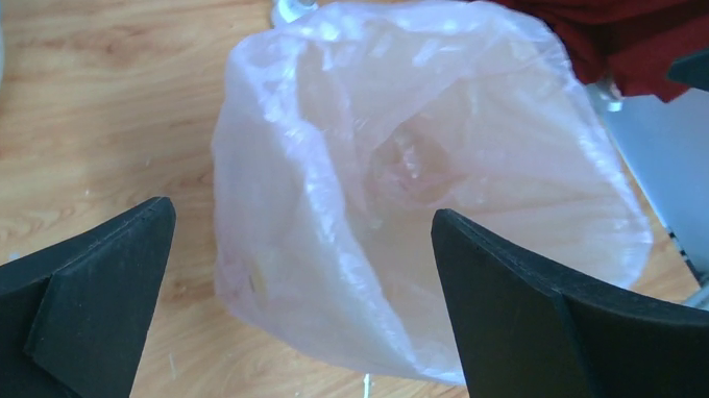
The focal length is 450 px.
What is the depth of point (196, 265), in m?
0.450
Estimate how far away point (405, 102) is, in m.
0.344
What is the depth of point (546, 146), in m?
0.315
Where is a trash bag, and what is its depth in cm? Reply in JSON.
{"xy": [407, 110], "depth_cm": 34.8}
